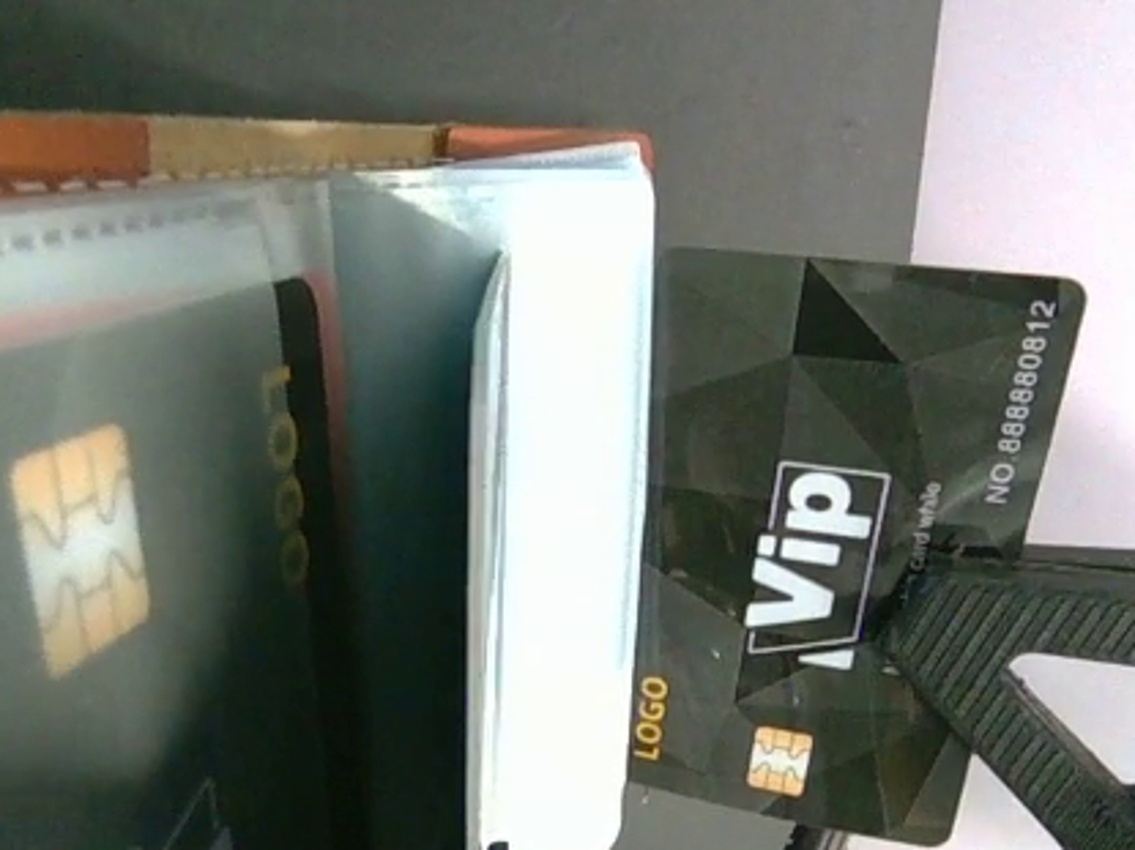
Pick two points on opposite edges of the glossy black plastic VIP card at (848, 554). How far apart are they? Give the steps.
True span ≈ 8.3 cm
Opposite edges: (826, 827), (872, 266)
Apparent span = √((872 - 826)² + (827 - 266)²) = 563 px
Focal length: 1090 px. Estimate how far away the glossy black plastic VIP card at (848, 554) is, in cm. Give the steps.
Depth = focal length · true span / apparent span = 1090 · 8.3 / 563 = 16.1 cm
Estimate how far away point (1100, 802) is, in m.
0.146
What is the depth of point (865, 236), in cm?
39.6
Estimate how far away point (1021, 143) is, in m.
0.580
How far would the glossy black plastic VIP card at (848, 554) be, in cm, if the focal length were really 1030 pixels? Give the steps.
Depth = focal length · true span / apparent span = 1030 · 8.3 / 563 = 15.2 cm
